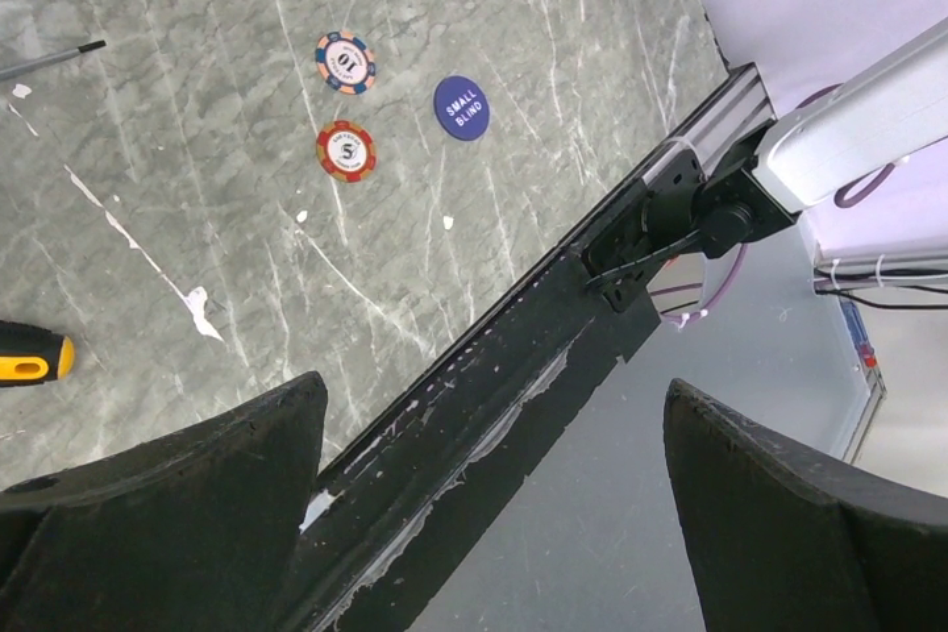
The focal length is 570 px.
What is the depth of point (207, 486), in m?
0.091
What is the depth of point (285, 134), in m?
0.351
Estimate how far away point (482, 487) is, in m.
0.430
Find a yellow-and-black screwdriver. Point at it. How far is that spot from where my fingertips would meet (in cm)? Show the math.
Where the fingertips would meet: pixel (493, 386), depth ≈ 14.9 cm
Yellow-and-black screwdriver: pixel (16, 354), depth ≈ 25.1 cm
Forward = object depth - fingertip depth = 25.1 - 14.9 = 10.2 cm
Right of the fingertips ≈ -21.8 cm
Down from the fingertips ≈ -0.2 cm
Distance = √(forward² + right² + down²) = √(10.2² + (-21.8)² + (-0.2)²) = 24.1 cm
